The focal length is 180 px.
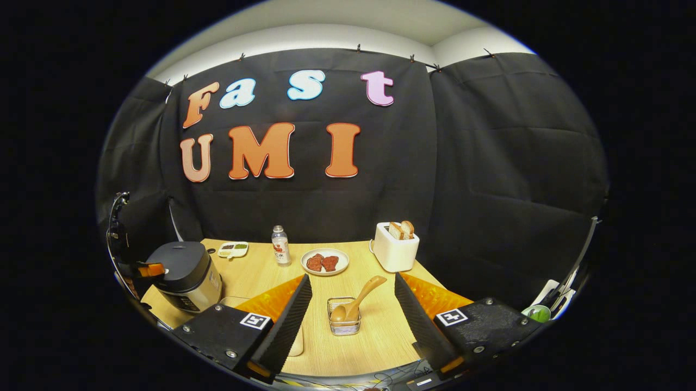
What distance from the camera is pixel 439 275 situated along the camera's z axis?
35.07 inches

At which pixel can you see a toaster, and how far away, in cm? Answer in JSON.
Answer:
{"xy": [395, 246], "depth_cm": 59.0}

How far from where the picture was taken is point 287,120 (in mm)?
758

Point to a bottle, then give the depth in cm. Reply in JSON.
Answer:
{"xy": [280, 245], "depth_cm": 62.6}

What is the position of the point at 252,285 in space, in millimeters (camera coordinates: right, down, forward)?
(-355, 358, 492)

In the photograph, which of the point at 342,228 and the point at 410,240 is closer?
the point at 410,240

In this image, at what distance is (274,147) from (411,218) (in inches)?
35.84

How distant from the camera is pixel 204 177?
735 millimetres

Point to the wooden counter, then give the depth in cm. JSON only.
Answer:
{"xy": [261, 277], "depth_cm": 55.4}

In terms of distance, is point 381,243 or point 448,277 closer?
point 381,243

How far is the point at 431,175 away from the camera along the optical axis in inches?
39.06

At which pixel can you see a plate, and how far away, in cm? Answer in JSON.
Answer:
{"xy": [324, 263], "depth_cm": 67.6}

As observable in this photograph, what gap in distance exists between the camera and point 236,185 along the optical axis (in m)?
0.788

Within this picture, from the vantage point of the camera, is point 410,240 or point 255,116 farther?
point 255,116

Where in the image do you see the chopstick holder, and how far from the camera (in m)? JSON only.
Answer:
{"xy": [344, 326], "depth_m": 0.294}

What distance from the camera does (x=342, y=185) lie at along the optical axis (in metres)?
0.909

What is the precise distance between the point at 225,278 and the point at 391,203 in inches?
37.44

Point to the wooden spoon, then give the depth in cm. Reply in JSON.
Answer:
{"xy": [353, 307], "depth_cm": 32.7}

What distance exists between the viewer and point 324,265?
656mm

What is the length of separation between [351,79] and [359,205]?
32.62 inches

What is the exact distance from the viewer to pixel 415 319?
0.080m

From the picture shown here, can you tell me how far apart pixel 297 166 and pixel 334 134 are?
0.263 m

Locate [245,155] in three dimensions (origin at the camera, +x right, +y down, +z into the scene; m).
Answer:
(-0.530, -0.253, 0.751)
